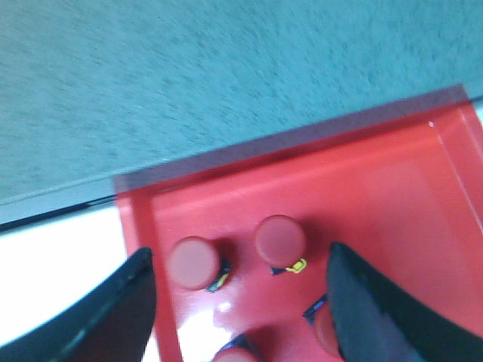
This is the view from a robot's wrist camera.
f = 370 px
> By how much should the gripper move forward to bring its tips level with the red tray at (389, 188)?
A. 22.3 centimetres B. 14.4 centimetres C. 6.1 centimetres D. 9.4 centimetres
A.
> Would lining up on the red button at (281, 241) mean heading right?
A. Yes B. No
A.
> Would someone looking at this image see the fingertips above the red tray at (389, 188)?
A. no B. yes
A.
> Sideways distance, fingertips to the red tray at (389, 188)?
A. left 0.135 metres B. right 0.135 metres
B.
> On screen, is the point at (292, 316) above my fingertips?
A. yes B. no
B.
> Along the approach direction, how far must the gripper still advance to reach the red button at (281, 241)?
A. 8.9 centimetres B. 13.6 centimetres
B.
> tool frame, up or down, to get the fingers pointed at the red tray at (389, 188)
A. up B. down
B.
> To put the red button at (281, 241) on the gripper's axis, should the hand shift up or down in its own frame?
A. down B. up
A.
